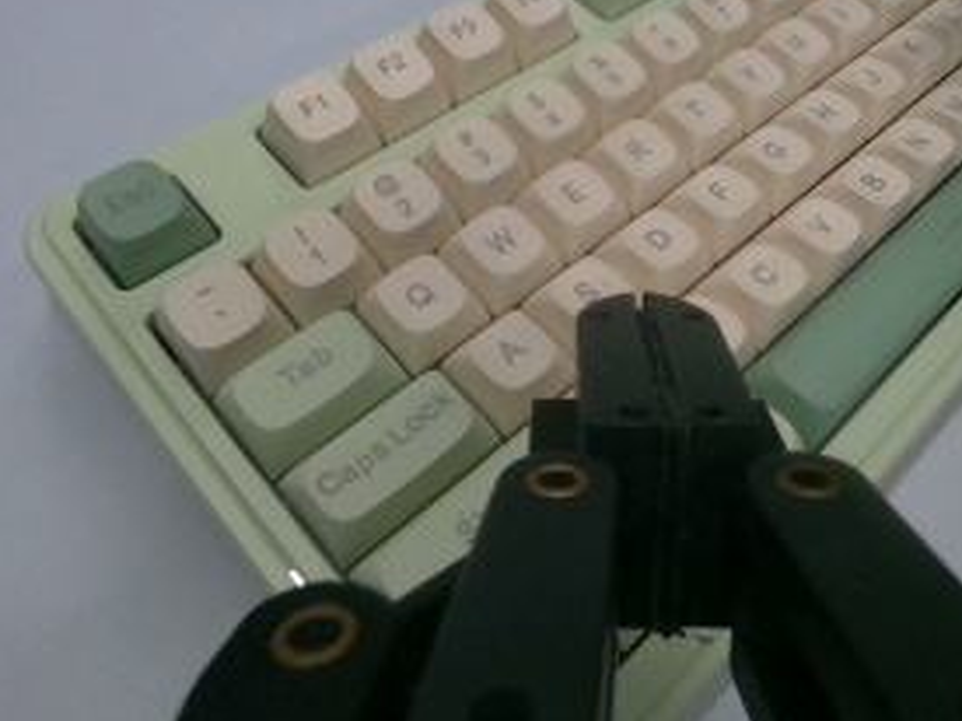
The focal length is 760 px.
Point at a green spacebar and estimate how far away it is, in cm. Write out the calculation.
Position in the image: (830, 358)
Endpoints: (896, 233), (957, 295)
Apparent size = √((957 - 896)² + (295 - 233)²) = 87 px
Real size ≈ 1.7 cm
Distance from the camera = focal length · real size / apparent size = 760 · 1.7 / 87 = 14.9 cm
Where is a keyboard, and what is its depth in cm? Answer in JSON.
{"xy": [792, 113], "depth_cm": 17.2}
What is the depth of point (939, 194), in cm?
16.8
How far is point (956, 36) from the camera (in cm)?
19.2
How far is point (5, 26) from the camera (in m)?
0.21
